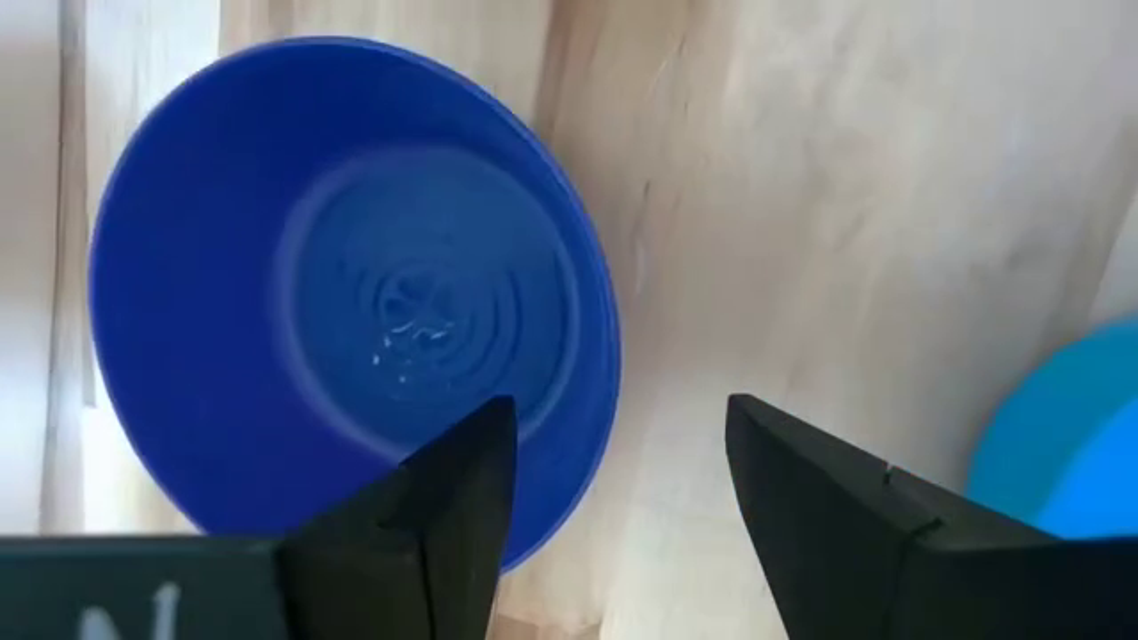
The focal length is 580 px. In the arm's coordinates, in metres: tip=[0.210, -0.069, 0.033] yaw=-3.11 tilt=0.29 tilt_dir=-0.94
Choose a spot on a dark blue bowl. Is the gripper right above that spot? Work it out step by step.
Dark blue bowl: pixel (349, 272)
Going straight down, the gripper lands at: (640, 376)
Error right in the picture ≈ -0.083 m
Error up in the picture ≈ 0.028 m
Picture right, in the arm's axes = (cos(yaw), sin(yaw)) = (cos(-3.11), sin(-3.11)) = (-1.000, -0.032)
Picture up, in the arm's axes = (-sin(yaw), cos(yaw)) = (0.032, -1.000)
Move = error right × picture right + error up × picture up = -0.083 × (-1.000, -0.032) + 0.028 × (0.032, -1.000) = (0.084, -0.025) m
Goal = tip + move = (0.210, -0.069) + (0.084, -0.025) = (0.294, -0.094) m
Distance to move = √(0.084² + (-0.025)²) = 0.088 m
Lined up (within 0.02 m)? 0.088 ≥ 0.02, so no
